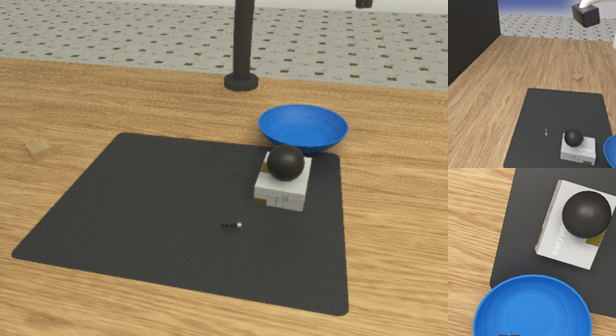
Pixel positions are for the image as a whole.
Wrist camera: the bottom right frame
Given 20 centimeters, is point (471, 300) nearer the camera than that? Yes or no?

No.

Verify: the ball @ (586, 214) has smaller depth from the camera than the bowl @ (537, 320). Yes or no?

Yes.

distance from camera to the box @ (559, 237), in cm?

41.0 centimeters or so.

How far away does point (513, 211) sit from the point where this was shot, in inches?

17.0 inches or so.

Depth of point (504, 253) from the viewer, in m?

Maybe 0.444 meters.

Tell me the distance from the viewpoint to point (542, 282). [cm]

I'd say 43.7 centimeters.

